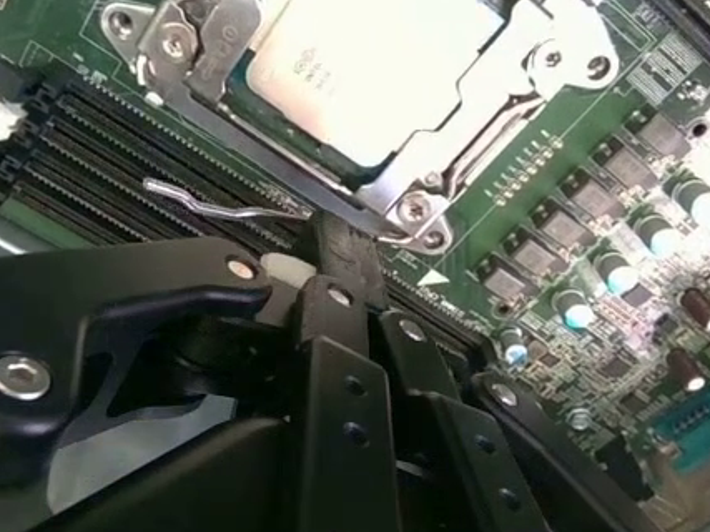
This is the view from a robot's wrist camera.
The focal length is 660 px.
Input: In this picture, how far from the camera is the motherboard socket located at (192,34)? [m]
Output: 0.144 m
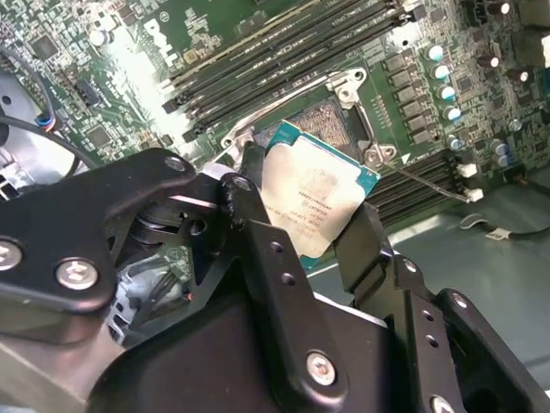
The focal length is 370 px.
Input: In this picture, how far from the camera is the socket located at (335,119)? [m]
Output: 0.240 m
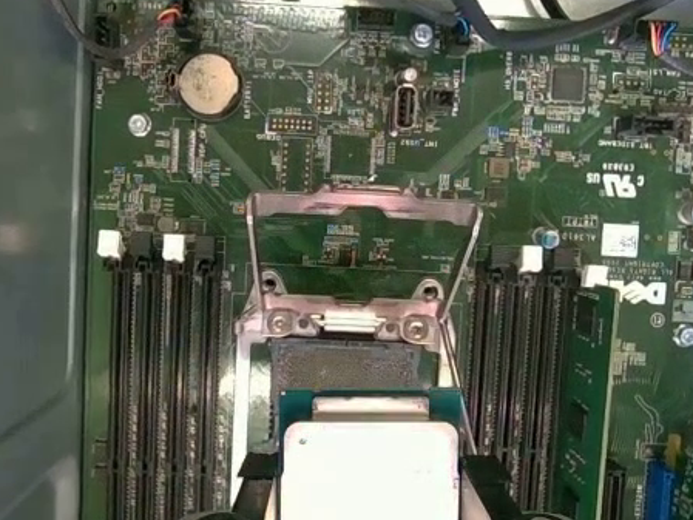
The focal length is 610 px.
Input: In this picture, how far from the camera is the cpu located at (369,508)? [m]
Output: 0.144 m
